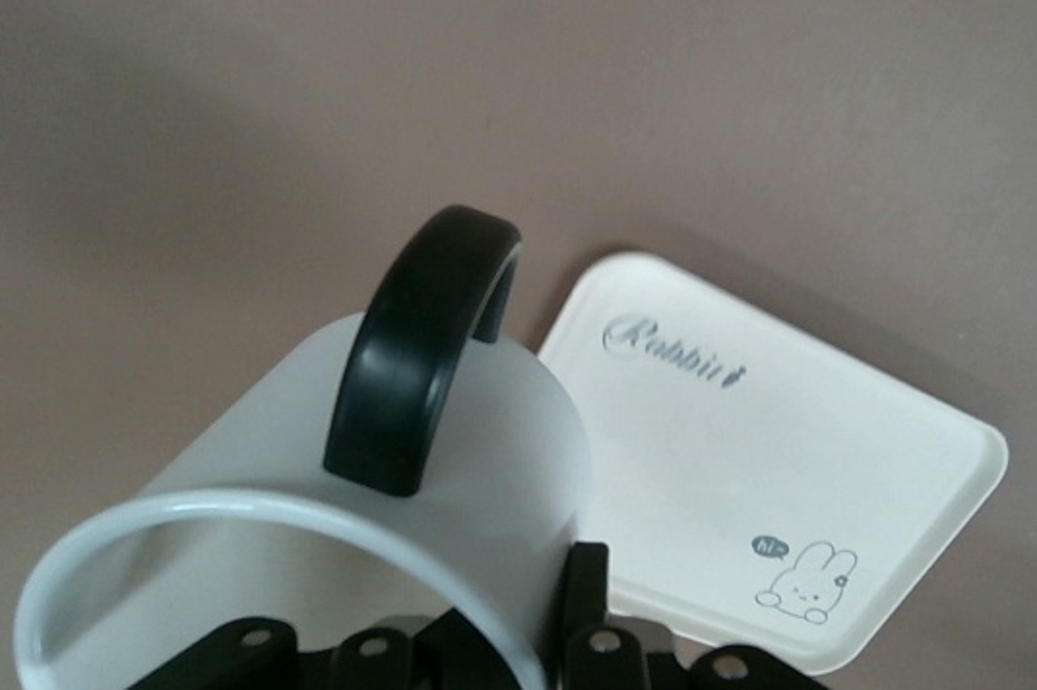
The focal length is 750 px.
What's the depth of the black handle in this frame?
About 0.11 meters
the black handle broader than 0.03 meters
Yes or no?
No
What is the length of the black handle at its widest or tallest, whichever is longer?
About 0.05 meters
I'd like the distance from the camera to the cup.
About 0.11 meters
